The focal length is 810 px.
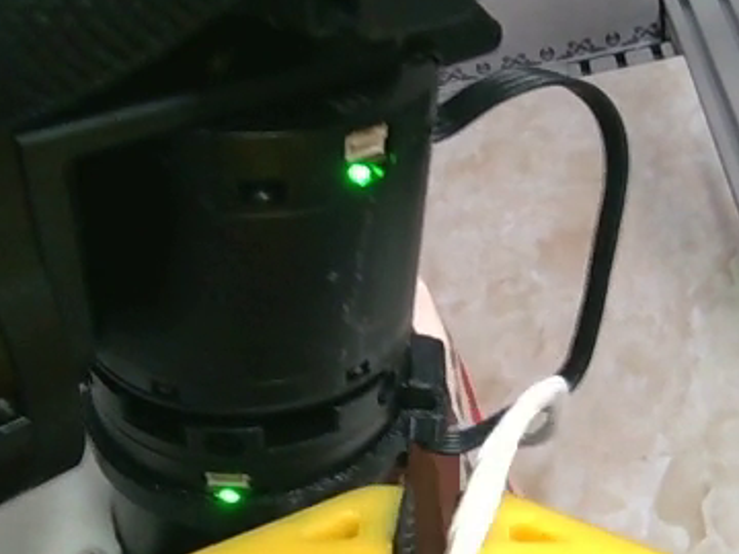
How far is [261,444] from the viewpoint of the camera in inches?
5.04

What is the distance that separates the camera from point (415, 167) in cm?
11.4

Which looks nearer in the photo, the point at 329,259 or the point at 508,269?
the point at 329,259

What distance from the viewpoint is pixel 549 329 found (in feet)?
1.643

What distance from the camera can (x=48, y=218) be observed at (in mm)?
87

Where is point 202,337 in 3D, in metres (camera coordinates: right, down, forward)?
(-0.023, 0.008, 0.116)

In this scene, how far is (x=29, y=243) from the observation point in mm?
87

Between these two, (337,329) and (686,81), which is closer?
(337,329)

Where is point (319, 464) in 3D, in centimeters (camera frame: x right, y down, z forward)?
(-0.8, 3.1, 13.5)

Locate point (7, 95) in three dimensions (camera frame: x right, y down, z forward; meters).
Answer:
(-0.034, -0.017, 0.078)

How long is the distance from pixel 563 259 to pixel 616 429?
127 millimetres

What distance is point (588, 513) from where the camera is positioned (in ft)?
1.398

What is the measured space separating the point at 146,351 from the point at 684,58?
0.587 metres

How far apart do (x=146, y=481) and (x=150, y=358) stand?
0.026 metres

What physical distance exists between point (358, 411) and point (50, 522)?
7.2 cm

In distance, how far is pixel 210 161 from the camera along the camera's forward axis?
9.7 centimetres

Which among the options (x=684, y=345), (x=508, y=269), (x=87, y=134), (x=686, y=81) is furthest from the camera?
(x=686, y=81)

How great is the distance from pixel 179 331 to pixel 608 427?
0.379 m

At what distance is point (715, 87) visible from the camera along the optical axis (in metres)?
0.577

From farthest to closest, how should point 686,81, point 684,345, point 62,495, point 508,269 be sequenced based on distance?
point 686,81
point 508,269
point 684,345
point 62,495

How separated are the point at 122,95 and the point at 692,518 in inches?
15.60

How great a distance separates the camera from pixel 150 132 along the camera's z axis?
9.1 cm
